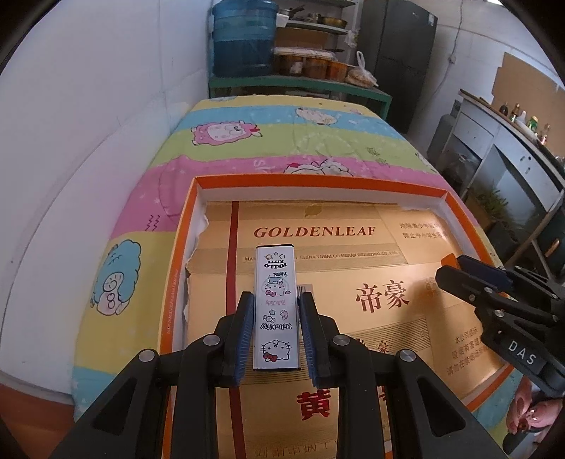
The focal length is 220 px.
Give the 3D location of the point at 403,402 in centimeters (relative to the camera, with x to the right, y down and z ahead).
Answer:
(4.0, 5.2, 4.7)

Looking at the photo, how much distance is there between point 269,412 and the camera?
101mm

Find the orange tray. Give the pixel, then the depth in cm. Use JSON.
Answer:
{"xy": [318, 182], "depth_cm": 19.9}

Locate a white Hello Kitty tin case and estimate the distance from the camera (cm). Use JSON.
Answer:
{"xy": [274, 307], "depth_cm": 11.7}

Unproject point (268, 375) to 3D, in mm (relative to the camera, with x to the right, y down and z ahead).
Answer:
(-6, 82, 116)

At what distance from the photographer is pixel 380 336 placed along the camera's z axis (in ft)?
0.437

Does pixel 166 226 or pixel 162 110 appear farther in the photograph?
pixel 162 110

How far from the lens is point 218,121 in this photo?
35.8 cm

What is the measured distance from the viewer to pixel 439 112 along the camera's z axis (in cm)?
135.0

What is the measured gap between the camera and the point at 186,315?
13.1 centimetres

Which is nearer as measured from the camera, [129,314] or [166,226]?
[129,314]

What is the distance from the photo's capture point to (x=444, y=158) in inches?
43.07

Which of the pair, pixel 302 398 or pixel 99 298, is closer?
pixel 302 398

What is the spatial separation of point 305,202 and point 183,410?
198 millimetres

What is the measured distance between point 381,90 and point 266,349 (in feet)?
7.028

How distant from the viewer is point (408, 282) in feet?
0.523

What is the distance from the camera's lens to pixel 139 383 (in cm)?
5.1

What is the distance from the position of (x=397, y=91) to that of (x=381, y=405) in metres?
2.238
